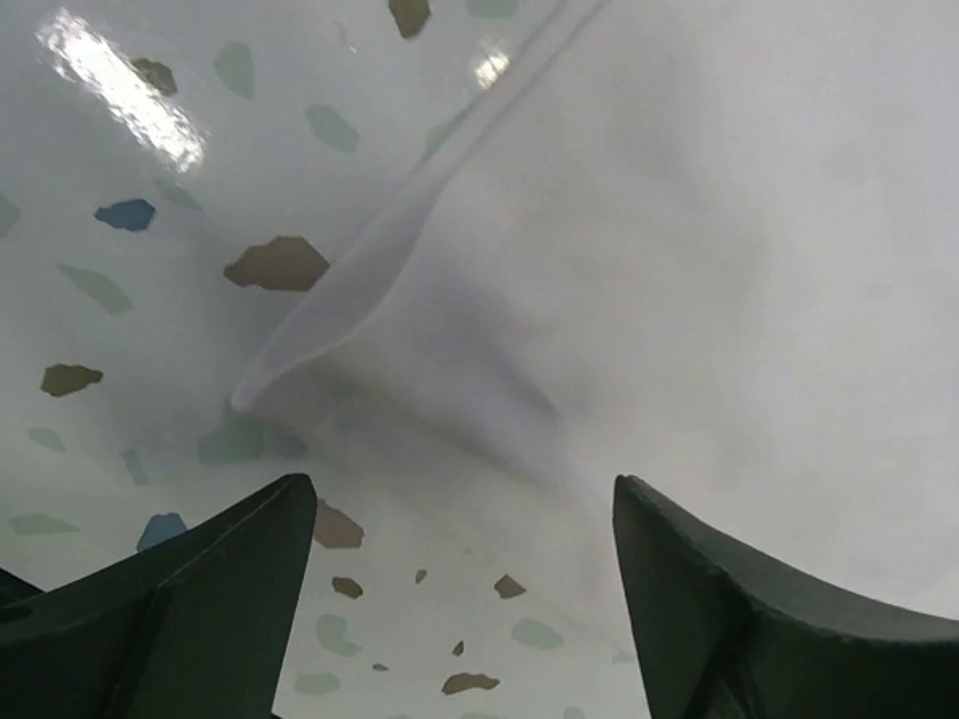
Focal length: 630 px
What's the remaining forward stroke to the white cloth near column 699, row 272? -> 4.8 centimetres
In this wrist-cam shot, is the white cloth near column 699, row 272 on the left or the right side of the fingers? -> right
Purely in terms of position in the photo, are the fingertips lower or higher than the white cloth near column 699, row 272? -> lower
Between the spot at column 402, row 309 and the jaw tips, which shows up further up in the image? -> the spot at column 402, row 309
